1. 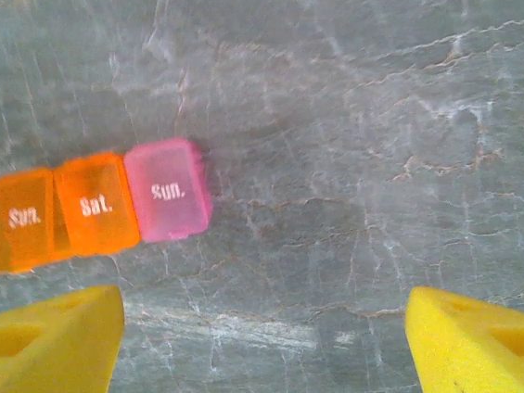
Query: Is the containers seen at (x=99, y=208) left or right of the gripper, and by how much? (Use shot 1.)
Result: 0.067m to the left
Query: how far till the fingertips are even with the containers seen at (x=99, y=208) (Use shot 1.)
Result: approximately 0.056m
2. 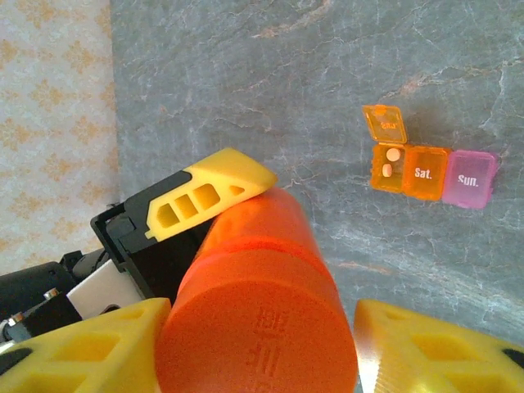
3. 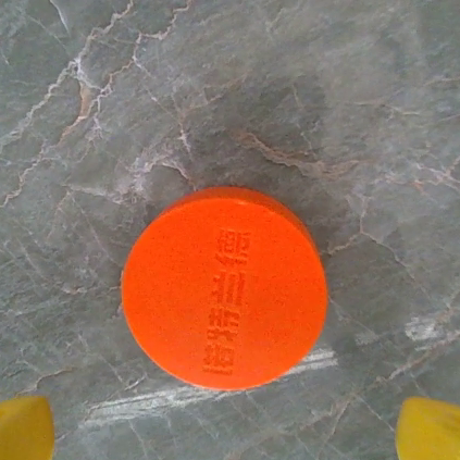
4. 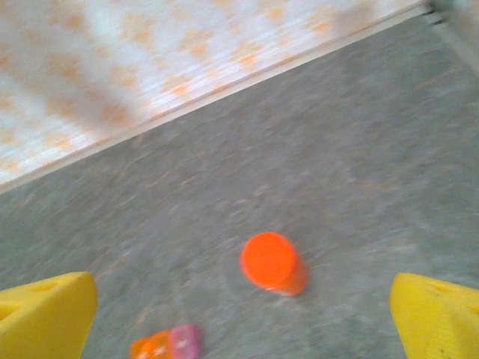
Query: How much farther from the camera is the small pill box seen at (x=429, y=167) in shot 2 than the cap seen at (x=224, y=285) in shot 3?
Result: 0.138m
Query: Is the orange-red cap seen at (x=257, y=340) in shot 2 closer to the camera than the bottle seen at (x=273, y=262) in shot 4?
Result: yes
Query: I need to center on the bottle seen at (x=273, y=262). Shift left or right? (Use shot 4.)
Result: right
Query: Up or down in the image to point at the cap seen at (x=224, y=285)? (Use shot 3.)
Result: up
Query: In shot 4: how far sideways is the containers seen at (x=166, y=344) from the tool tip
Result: 0.094m to the left
